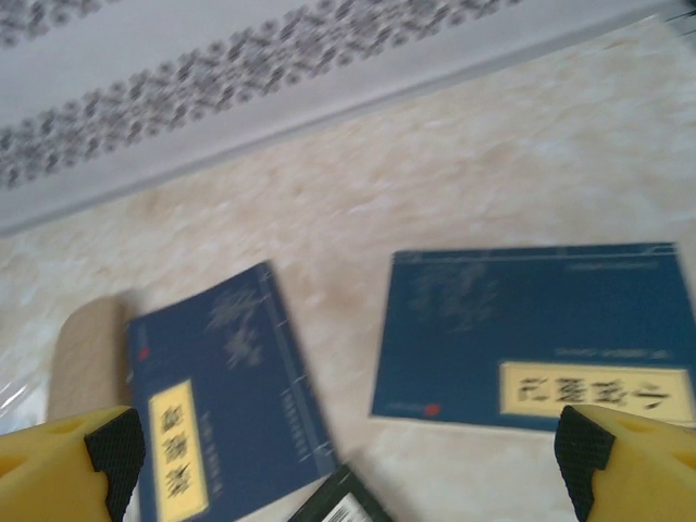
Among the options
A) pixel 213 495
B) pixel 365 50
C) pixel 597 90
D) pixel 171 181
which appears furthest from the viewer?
pixel 171 181

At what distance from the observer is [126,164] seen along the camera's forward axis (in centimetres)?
51.9

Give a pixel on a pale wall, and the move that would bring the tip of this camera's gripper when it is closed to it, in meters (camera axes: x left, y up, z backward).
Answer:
(218,98), offset (0.143, 0.218, -0.371)

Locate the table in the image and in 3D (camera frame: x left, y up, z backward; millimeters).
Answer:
[359,207], at (-10, 52, -383)

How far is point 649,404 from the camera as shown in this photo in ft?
0.731

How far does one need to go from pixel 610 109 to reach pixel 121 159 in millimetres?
519

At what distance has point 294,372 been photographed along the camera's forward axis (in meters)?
0.303

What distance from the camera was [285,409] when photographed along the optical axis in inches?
11.30

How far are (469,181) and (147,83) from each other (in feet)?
1.131

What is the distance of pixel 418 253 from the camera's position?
0.327 m

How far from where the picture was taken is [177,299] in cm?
38.9

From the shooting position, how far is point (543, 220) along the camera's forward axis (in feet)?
1.043

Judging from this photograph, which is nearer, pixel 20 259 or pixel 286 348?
pixel 286 348

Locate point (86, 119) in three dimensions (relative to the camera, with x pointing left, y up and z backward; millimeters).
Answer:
(289, 162, -468)

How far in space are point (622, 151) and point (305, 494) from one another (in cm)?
33.9

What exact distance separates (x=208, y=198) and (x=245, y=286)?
0.148 m

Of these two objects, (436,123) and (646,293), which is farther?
(436,123)

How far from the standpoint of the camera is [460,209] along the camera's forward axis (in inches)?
13.65

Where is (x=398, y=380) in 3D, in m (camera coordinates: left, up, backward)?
(-0.032, -0.073, -0.272)
